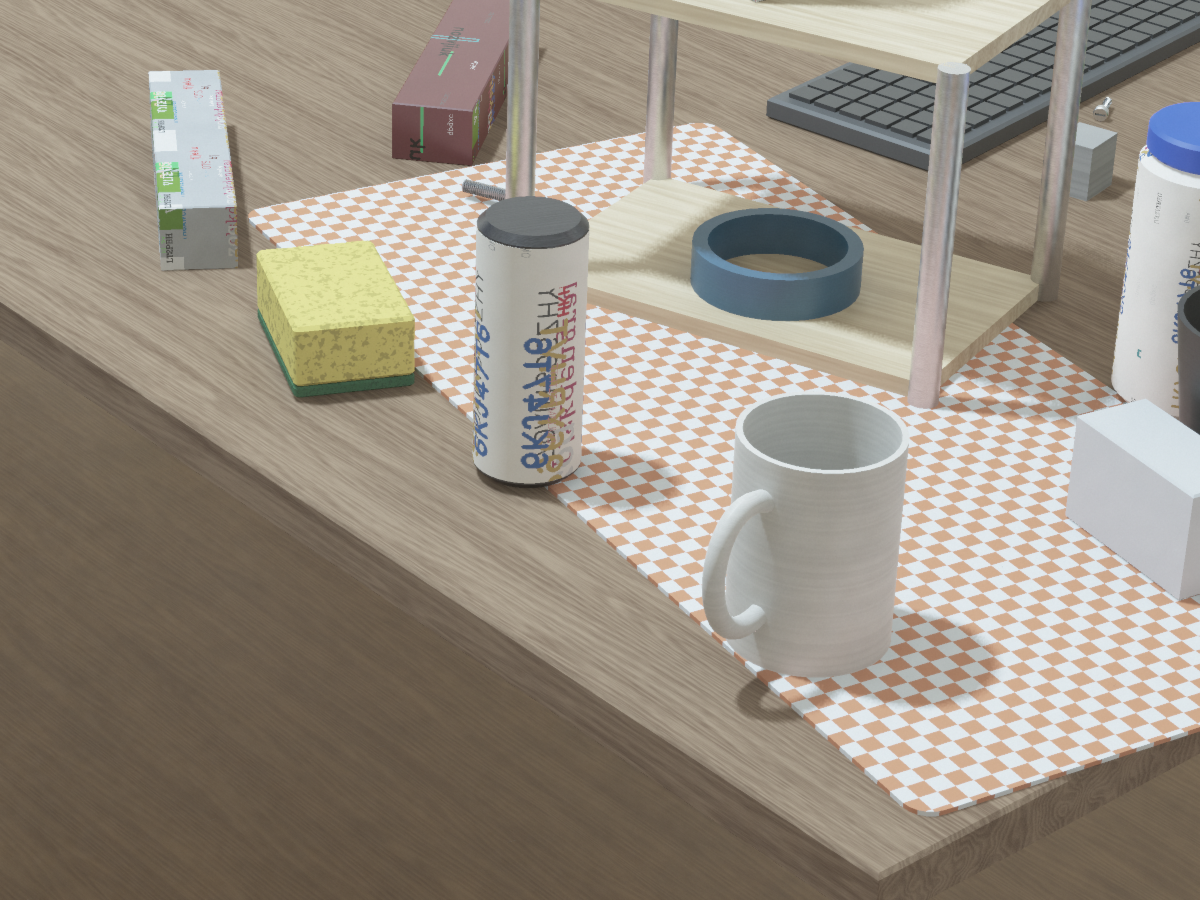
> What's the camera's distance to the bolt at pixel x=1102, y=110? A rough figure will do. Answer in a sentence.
Looking through the camera, the bolt at pixel x=1102, y=110 is about 6 ft away.
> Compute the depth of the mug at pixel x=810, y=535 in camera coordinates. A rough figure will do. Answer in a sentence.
The mug at pixel x=810, y=535 lies at roughly 4 ft from the camera.
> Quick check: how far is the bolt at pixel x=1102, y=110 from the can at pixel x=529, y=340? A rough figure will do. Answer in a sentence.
The bolt at pixel x=1102, y=110 and the can at pixel x=529, y=340 sit about 2 ft from each other.
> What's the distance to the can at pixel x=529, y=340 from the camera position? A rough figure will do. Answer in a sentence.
Along the camera's viewing axis, the can at pixel x=529, y=340 is 5 ft out.
